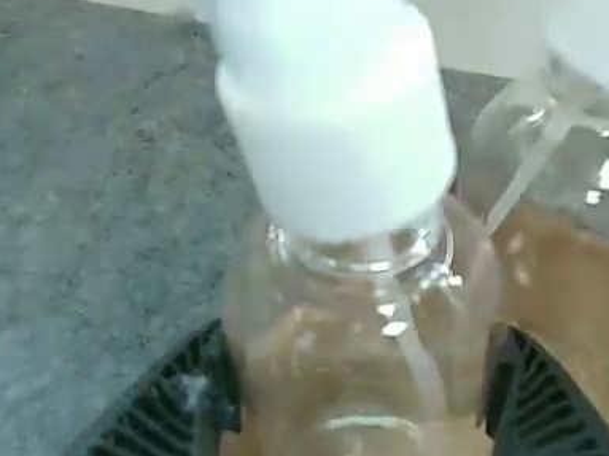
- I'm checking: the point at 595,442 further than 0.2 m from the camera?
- No
